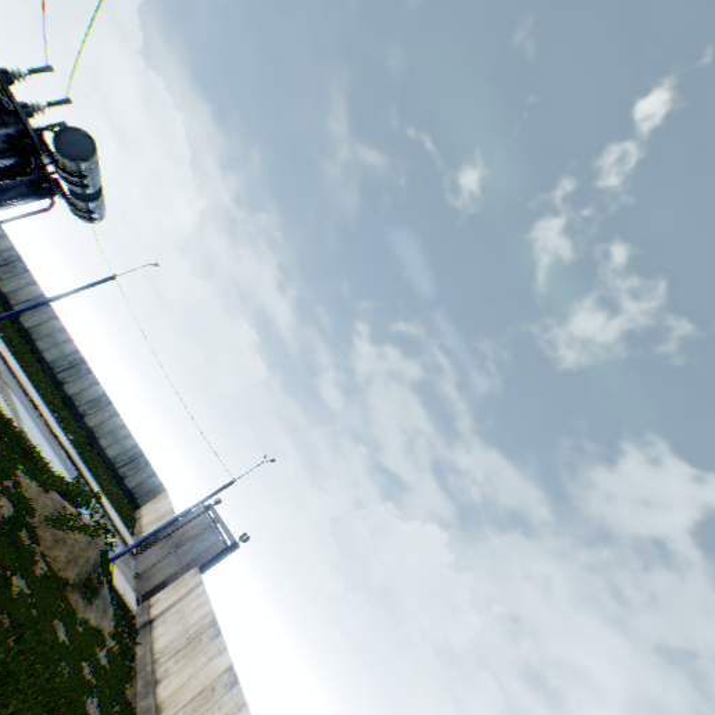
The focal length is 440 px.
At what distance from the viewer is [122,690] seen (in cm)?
1815

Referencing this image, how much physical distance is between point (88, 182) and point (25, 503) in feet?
45.2

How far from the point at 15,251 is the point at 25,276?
8.01 feet

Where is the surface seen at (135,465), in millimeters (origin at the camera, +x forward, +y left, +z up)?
(47216, 22787, -11124)

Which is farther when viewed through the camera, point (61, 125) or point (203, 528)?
point (203, 528)

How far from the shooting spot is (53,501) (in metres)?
20.1

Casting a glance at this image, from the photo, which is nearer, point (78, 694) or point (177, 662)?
point (78, 694)

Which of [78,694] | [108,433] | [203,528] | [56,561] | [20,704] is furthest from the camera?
[108,433]

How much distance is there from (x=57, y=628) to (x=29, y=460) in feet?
25.4

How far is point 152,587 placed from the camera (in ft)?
92.0

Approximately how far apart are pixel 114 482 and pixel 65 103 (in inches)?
1607

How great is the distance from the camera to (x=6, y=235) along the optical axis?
143 feet

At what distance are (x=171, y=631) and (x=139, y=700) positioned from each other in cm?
378

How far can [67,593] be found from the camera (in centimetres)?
1864

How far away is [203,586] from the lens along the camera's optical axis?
24.9m

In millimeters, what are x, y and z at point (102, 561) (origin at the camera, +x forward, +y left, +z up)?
(20336, 11218, -8977)

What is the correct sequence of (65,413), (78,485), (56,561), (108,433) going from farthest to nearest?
(108,433) > (65,413) > (78,485) > (56,561)

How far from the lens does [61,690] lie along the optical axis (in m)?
13.3

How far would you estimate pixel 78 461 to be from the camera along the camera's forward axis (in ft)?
114

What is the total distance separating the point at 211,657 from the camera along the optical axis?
18.9 metres

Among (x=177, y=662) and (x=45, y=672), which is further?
(x=177, y=662)

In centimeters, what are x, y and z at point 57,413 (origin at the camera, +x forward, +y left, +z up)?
(3823, 2468, -457)

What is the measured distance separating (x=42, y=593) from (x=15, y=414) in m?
14.7
